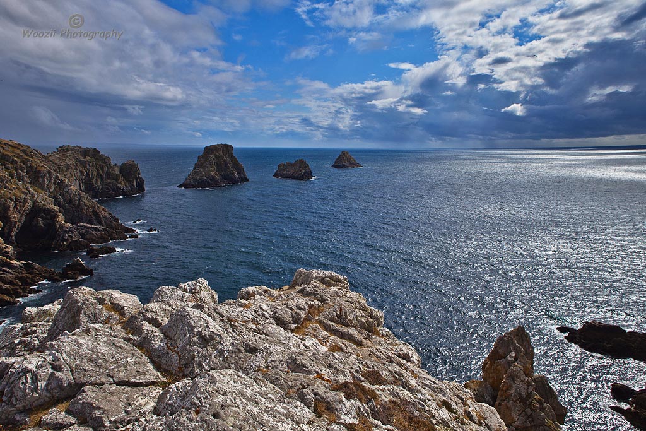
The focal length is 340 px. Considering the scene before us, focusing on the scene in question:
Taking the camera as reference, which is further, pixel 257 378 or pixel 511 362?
pixel 511 362

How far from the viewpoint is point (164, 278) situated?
57.8m

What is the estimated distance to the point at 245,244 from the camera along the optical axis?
75.5 metres

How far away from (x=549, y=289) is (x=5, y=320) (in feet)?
254

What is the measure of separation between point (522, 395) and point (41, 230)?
296 ft

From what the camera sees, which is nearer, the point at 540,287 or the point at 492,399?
the point at 492,399

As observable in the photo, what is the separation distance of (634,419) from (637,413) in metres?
0.76

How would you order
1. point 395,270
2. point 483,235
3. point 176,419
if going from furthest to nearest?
1. point 483,235
2. point 395,270
3. point 176,419

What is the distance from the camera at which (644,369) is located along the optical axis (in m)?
36.0

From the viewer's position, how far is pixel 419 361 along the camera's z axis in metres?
24.7

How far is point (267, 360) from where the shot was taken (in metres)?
16.3

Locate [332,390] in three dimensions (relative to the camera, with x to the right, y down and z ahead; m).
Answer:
(0.43, 8.33, 15.92)

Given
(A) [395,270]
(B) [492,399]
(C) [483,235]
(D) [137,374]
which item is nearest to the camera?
(D) [137,374]

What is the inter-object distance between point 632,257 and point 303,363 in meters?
74.1

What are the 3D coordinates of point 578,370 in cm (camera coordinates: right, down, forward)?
(2753, 1670, 3609)

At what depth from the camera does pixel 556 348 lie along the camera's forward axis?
129ft

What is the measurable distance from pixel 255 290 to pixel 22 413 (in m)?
18.0

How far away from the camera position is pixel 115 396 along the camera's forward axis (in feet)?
42.1

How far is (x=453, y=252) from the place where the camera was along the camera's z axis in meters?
67.1

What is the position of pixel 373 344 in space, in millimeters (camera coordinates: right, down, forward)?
(3584, 9083, 23672)

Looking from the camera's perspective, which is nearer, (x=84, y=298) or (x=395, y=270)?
(x=84, y=298)

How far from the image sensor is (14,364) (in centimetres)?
1332

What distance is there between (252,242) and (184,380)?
212ft
